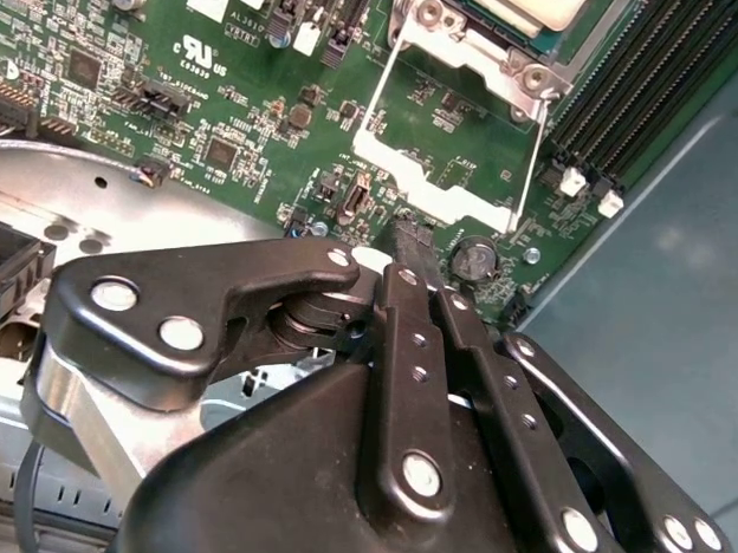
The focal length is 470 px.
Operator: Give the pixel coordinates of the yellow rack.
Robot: I can't find the yellow rack in this picture.
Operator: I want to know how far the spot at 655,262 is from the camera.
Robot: The z-distance from the camera to the spot at 655,262 is 17.9 cm.
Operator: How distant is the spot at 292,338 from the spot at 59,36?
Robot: The distance of the spot at 59,36 from the spot at 292,338 is about 15.5 cm.
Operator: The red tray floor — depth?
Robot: No red tray floor in view, so I can't say.
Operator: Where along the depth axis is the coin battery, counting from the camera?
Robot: The distance from the camera to the coin battery is 21.8 cm.
